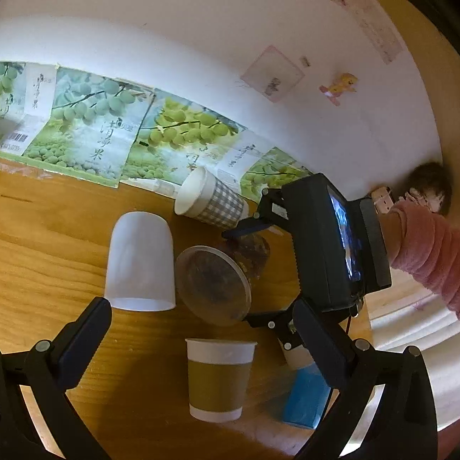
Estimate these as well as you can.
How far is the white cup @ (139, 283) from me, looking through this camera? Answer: The white cup @ (139, 283) sits about 170 mm away.
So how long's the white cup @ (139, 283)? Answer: My estimate is 101 mm.
